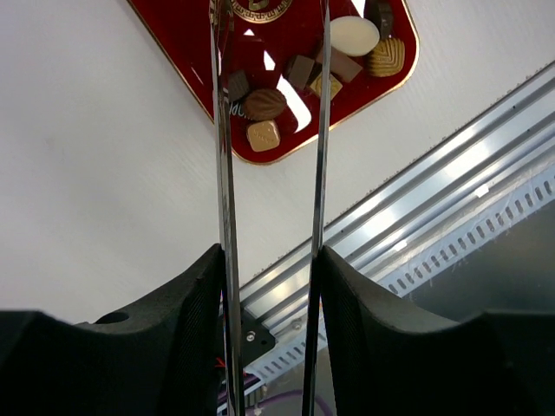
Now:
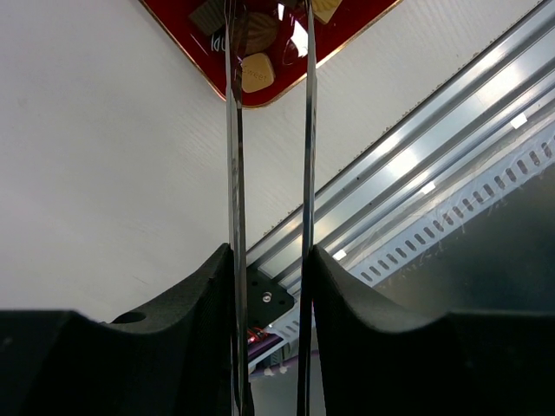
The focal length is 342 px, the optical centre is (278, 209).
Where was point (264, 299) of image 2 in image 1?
[248, 338]
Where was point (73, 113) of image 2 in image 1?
[95, 153]
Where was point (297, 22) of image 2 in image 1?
[300, 101]
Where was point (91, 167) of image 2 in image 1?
[102, 203]
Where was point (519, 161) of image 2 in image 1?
[477, 227]
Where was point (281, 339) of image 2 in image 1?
[258, 379]
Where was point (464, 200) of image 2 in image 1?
[432, 257]
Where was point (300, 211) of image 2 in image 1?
[289, 257]
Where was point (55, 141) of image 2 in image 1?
[73, 177]
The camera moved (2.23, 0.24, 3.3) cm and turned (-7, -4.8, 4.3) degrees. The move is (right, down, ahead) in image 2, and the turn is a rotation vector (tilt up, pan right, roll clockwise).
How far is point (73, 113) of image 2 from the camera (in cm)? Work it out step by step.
Match in image 1: (95, 153)
Lens distortion: small
Without the rotation = (95, 153) rotated by (7, 4.8, -4.3) degrees = (121, 125)
Disparity in x = 121 − 73 = 48 px
Pixels from centre = 121 − 278 = -157 px
Depth = (focal length × move right − pixels from centre × move ahead) ÷ disparity = (342 × 2.23 − (-157) × 3.3) ÷ 48 = (762.66 − (-518.1)) ÷ 48 = 1280.76 ÷ 48 = 26.7 cm
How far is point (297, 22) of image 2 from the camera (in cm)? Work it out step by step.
Match in image 1: (300, 101)
Lens distortion: small
Without the rotation = (300, 101) rotated by (7, 4.8, -4.3) degrees = (320, 49)
Disparity in y = 49 − 22 = 27 px
Pixels from centre = 49 − 209 = -160 px
Depth = (focal length × move down − pixels from centre × move ahead) ÷ disparity = (342 × 0.24 − (-160) × 3.3) ÷ 27 = (82.08 − (-528)) ÷ 27 = 610.08 ÷ 27 = 22.6 cm
